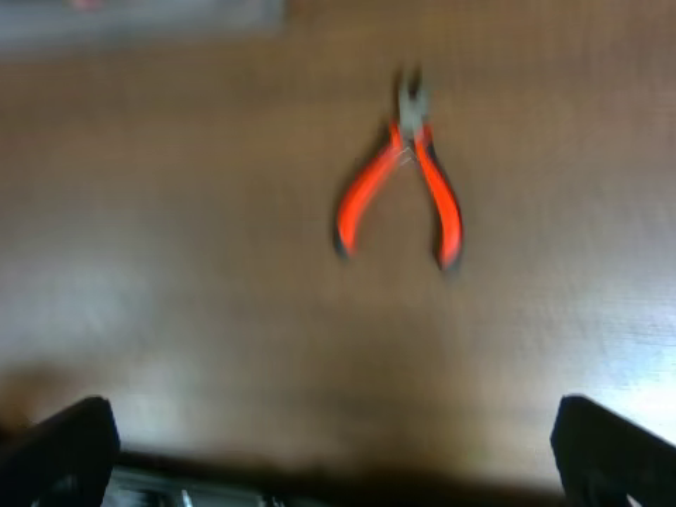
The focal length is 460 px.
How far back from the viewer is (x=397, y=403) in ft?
0.989

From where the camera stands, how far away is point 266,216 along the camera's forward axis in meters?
0.294

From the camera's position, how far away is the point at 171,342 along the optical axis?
0.336m

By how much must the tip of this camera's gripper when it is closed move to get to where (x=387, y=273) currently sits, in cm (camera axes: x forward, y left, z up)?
(18.8, -3.3, 2.2)

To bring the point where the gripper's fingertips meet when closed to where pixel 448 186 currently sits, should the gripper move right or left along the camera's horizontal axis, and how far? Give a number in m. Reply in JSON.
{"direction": "right", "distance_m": 0.064}

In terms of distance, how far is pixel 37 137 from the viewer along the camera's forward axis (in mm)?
324

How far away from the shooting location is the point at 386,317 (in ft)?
0.950

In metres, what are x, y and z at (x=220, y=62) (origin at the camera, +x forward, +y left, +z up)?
(0.277, 0.072, 0.117)

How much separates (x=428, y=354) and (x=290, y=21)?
0.216m

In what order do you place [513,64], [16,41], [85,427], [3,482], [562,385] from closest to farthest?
[3,482] < [85,427] < [513,64] < [562,385] < [16,41]

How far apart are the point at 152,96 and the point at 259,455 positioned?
0.265 metres

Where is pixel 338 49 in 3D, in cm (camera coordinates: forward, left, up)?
(25.9, 0.0, 11.6)

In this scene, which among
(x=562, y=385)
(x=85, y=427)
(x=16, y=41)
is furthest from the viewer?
(x=16, y=41)

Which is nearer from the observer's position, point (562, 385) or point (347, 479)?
point (562, 385)

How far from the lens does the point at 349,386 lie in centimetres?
30.7

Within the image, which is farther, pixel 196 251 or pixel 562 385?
pixel 196 251

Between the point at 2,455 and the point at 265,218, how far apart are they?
0.234 m

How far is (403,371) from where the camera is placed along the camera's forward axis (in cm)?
29.5

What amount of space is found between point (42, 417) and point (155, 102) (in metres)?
0.295

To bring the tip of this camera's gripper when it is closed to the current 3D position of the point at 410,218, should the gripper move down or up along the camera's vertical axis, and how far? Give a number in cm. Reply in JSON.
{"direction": "up", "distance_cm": 5.5}

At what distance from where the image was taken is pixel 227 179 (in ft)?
0.966

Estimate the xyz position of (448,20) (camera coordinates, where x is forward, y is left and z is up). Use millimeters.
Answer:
(242, -58, 123)

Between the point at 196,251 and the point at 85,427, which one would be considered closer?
the point at 85,427

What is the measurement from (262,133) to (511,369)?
20.9 centimetres

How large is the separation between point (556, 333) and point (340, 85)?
0.190 metres

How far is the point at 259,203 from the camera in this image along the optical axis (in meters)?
0.293

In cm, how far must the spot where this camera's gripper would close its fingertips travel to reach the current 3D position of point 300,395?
23.4
